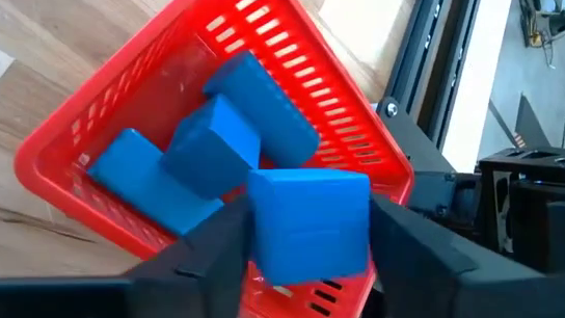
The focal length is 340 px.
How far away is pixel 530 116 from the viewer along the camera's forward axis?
3.174m

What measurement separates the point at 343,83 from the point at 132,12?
104mm

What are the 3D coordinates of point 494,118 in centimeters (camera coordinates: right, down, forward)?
(168.2, -31.8, 265.9)

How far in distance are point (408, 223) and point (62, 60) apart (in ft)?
0.475

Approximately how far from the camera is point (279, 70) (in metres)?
0.168

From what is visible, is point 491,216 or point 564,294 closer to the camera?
point 564,294

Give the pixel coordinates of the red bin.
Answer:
[64, 164]

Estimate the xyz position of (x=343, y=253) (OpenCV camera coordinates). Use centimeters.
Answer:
(1.7, 2.6, 9.4)

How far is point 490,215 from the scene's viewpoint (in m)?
0.183

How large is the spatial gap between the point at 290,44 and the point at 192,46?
0.168 ft

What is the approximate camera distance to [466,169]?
0.369 m

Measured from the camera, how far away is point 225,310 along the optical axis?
2.99 inches

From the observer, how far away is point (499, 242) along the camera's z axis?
172 mm

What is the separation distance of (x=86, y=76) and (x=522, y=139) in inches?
144.24

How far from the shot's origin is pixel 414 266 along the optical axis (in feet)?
0.243

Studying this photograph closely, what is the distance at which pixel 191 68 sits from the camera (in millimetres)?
169

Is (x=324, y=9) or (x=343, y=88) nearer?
(x=343, y=88)

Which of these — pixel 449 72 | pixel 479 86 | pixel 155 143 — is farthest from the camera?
pixel 479 86
